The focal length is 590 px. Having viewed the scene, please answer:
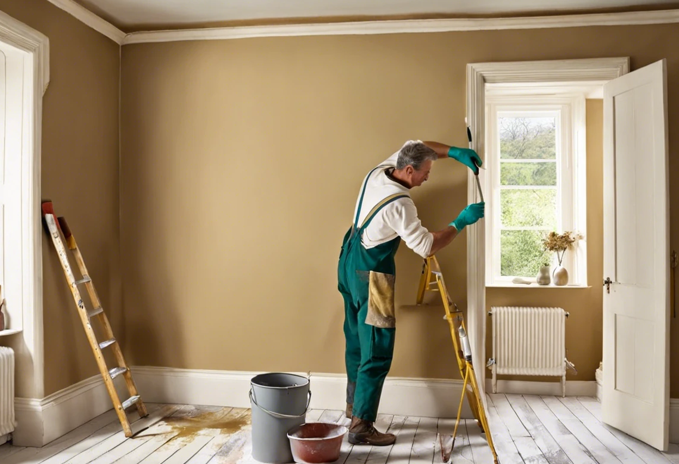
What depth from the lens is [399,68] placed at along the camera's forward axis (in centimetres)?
425

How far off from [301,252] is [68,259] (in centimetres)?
157

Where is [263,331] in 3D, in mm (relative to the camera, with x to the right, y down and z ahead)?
(-568, 741, 4402)

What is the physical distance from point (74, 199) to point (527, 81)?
3209 mm

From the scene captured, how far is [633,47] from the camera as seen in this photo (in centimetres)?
406

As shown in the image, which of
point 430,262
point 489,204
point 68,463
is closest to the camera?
point 68,463

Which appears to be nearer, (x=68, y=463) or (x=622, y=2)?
(x=68, y=463)

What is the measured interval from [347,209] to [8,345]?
2351 mm

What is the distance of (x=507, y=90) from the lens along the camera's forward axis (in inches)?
198

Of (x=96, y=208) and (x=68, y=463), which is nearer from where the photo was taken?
(x=68, y=463)

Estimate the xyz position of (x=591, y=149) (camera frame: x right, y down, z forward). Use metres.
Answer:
(2.12, -0.70, 5.00)

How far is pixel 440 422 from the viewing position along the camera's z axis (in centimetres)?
407

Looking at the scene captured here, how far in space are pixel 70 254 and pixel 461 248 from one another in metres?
2.67

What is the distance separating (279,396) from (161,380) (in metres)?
1.55

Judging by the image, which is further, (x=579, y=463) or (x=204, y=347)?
(x=204, y=347)

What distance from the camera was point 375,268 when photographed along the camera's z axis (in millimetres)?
3656

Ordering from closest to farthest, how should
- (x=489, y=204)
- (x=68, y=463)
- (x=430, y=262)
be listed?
(x=68, y=463) < (x=430, y=262) < (x=489, y=204)

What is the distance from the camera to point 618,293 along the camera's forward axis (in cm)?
396

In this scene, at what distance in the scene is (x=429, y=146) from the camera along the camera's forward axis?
3.97 meters

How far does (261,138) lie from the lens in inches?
173

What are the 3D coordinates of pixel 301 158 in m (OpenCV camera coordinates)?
(-0.28, -0.54, 4.36)

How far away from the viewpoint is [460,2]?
3.92 meters

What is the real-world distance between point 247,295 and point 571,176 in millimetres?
2937
